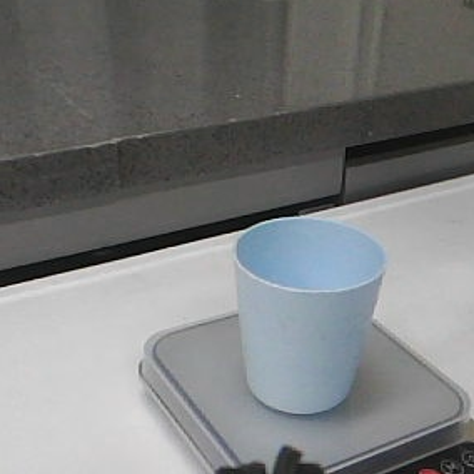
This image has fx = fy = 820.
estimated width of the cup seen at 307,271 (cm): 6.4
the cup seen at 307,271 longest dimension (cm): 10.3
